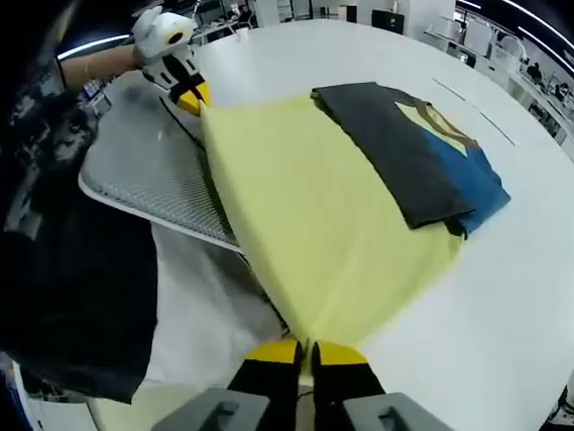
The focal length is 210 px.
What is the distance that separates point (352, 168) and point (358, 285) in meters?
0.13

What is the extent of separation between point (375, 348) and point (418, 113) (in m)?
0.35

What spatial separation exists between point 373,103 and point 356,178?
0.603ft

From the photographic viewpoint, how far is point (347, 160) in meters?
0.22

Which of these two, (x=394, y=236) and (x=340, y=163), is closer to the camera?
(x=394, y=236)

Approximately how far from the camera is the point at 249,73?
1.587ft

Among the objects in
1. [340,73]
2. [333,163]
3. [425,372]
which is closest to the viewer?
[425,372]

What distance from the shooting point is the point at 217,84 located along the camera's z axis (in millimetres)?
483

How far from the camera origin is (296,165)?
214 millimetres

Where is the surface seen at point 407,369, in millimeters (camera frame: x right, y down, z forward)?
(101, 129, 123)

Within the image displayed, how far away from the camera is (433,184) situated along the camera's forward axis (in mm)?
201

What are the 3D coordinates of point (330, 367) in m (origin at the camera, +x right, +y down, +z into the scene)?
(0.018, 0.064, 0.072)

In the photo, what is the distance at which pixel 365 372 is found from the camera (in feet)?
0.21

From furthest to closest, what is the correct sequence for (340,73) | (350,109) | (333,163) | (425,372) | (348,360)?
1. (340,73)
2. (350,109)
3. (333,163)
4. (425,372)
5. (348,360)

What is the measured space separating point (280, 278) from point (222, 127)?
0.19 m

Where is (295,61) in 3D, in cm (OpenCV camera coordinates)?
(1.3, -44.7, 49.4)

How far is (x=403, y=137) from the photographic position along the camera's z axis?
24.5 cm

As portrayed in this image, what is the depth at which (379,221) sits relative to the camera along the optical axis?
0.590 feet

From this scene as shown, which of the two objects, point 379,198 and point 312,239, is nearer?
point 312,239

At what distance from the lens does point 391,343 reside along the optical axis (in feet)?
0.46

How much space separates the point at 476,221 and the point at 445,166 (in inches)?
3.30

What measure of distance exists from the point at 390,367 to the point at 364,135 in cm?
26.6

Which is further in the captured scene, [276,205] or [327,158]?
[327,158]
